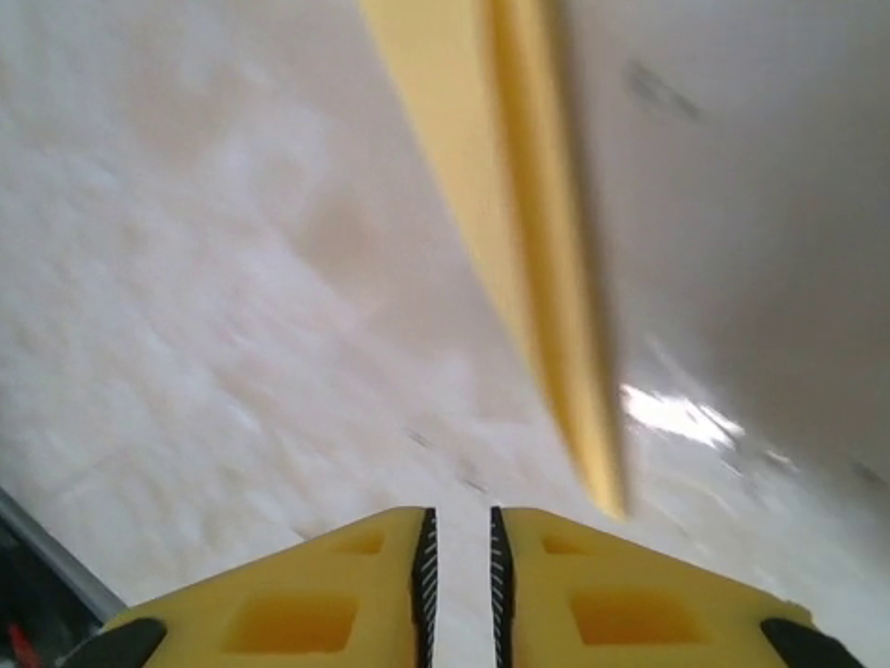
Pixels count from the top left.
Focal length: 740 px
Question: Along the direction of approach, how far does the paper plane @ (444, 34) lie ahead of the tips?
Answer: 0.063 meters.

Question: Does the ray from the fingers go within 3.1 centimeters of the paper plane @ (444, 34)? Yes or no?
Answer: No.

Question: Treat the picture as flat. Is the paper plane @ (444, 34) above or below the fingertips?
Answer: Above.

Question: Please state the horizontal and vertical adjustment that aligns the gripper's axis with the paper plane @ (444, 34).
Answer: 0.003 meters left / 0.053 meters up.

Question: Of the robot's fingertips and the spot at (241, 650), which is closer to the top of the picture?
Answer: The robot's fingertips.

